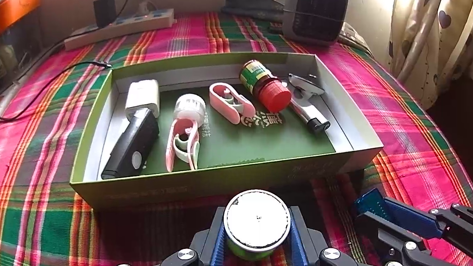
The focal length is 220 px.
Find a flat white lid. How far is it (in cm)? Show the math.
Location: (257, 221)
Edges: (232, 198), (276, 248)
Size in pixels = √((276 − 232)² + (248 − 198)²) = 67 px
Real size ≈ 3.3 cm
Distance from the camera = focal length × real size / size in pixels = 220 × 3.3 / 67 = 10.8 cm
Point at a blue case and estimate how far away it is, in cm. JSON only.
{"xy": [371, 202], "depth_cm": 14.1}
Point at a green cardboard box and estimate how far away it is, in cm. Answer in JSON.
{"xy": [200, 182], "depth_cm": 13.1}
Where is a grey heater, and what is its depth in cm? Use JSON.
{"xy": [315, 12], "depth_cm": 30.6}
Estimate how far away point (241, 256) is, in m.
0.114
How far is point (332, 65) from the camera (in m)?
0.321
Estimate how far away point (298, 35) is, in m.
0.343
